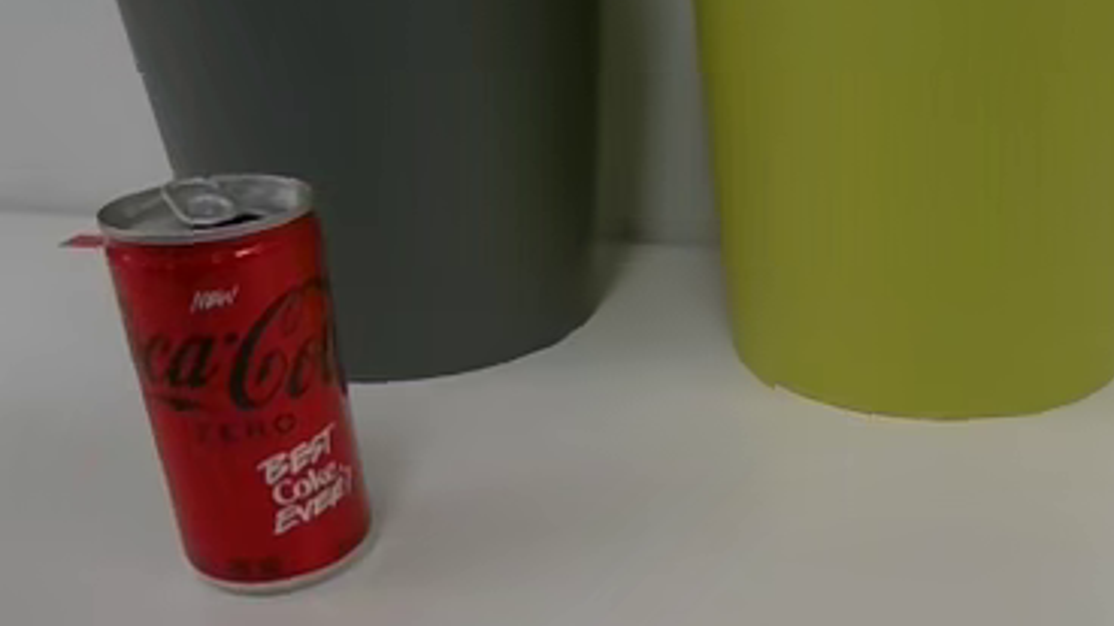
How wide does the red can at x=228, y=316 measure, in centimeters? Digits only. 4.9
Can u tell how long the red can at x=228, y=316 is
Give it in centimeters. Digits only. 11.0
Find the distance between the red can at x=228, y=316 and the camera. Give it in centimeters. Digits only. 28.8
